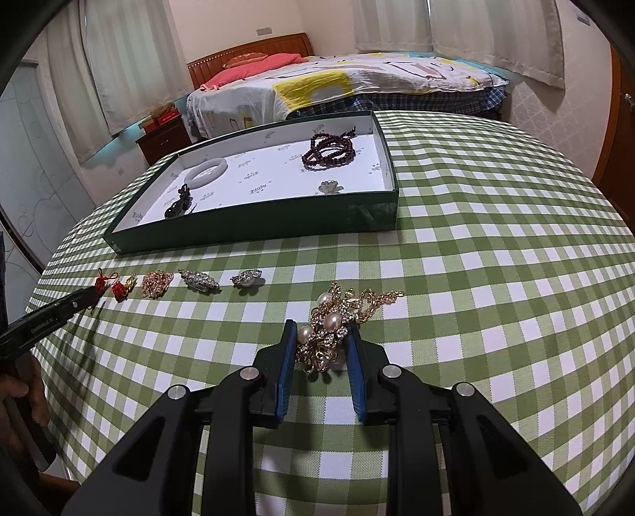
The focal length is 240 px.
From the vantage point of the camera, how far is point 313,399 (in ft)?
0.358

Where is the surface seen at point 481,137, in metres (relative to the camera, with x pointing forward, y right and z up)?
(0.271, 0.243, 0.195)

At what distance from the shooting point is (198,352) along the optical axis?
0.135 m

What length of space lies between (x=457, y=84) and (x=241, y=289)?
3.770 feet

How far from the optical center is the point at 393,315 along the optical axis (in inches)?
5.18

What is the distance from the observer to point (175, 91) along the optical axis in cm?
152.3

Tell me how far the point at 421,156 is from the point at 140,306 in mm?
327

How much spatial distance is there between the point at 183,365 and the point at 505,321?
201 mm

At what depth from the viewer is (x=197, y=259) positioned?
0.194m

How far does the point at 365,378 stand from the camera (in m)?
0.073

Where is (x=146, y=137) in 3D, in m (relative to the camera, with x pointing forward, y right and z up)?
(1.476, -1.498, 1.111)

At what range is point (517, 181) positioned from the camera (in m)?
0.193

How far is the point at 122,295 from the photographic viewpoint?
17.9 centimetres

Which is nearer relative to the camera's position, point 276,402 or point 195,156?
point 276,402

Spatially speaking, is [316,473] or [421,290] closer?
[316,473]

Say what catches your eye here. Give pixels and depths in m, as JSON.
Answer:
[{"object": "gold-and-pearl brooch", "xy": [333, 329], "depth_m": 0.115}]

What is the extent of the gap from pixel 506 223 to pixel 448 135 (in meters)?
0.199

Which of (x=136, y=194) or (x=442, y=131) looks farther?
(x=442, y=131)
